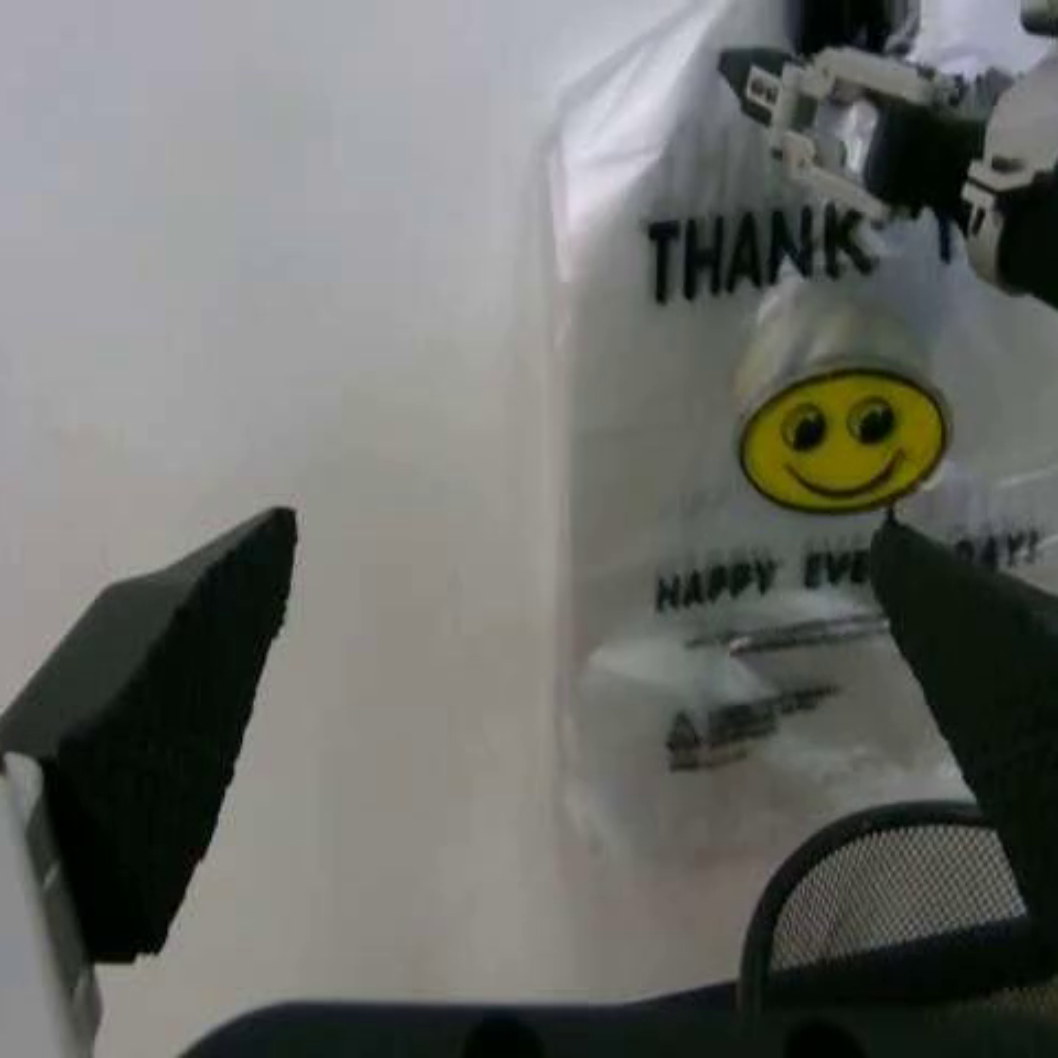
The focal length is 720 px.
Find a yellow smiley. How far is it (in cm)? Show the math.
Location: (843, 441)
Edges: (743, 467), (946, 417)
Size in the image = sqrt((946 - 743)**2 + (467 - 417)**2) = 209 px
Actual size ~ 11.2 cm
Depth = focal length * actual size / size in the image = 720 * 11.2 / 209 = 38.6 cm
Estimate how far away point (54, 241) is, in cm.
33.3
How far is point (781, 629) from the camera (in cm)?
40.7
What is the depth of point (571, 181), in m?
0.337
